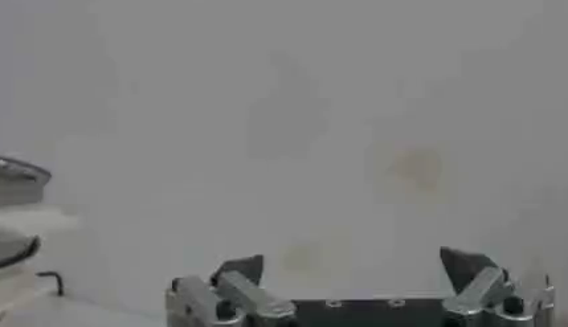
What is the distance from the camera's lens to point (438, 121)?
2.101 ft

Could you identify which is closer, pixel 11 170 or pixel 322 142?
pixel 11 170

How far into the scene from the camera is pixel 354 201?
2.174 feet

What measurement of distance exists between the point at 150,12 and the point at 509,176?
62.2cm

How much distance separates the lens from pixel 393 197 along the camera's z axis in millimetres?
653

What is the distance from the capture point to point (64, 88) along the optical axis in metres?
0.739

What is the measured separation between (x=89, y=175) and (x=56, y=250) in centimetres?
13.2

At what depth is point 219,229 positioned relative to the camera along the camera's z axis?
69.7 centimetres

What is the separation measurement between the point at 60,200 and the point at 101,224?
0.078 metres

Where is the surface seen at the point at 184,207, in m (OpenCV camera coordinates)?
(-0.154, 0.069, 0.706)

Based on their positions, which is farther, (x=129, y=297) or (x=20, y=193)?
(x=129, y=297)

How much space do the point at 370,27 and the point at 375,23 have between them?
0.40 inches

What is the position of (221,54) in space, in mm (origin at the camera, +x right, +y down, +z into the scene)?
(-96, -172, 696)

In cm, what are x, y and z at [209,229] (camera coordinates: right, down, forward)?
(-11.4, 10.4, 69.9)

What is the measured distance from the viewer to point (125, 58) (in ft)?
2.370

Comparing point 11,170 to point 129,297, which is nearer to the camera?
point 11,170

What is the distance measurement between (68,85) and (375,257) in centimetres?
56.4

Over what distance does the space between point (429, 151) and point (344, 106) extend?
0.148m

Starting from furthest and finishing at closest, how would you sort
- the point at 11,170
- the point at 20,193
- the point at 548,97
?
1. the point at 548,97
2. the point at 11,170
3. the point at 20,193

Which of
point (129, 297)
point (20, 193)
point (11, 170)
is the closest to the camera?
point (20, 193)

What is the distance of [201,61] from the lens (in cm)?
70.1

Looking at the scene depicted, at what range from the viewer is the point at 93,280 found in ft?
2.388

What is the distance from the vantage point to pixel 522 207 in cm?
62.2
